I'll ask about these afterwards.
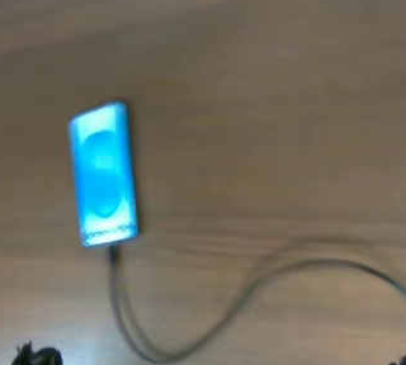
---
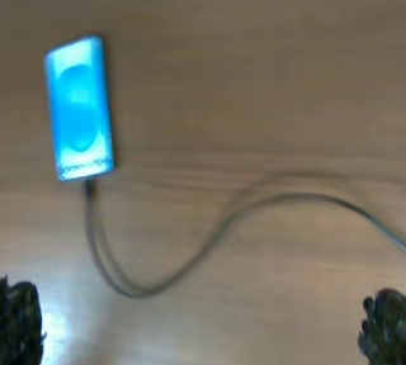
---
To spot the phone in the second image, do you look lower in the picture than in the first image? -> no
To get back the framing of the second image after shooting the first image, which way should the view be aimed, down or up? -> down
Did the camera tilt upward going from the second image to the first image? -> yes
